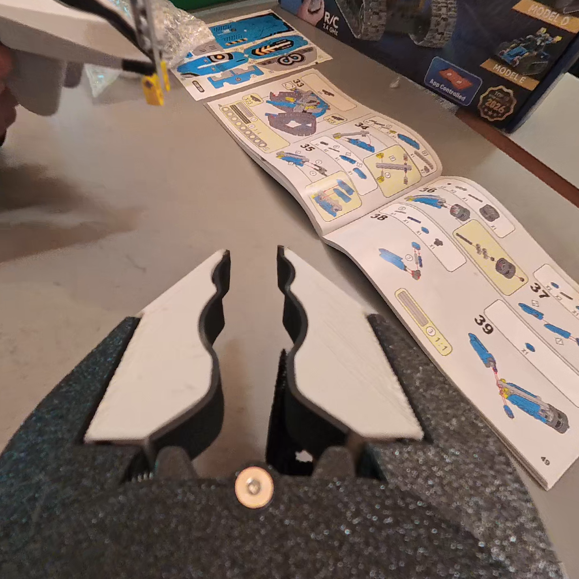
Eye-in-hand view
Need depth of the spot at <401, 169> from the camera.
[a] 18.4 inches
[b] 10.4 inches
[b] 10.4 inches
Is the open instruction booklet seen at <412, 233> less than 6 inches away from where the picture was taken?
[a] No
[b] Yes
[a] No
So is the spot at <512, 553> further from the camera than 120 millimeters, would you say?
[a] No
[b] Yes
[a] No
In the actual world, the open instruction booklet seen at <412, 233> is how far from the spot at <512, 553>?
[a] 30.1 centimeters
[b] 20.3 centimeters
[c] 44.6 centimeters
[b] 20.3 centimeters
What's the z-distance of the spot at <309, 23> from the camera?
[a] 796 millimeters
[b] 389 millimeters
[b] 389 millimeters
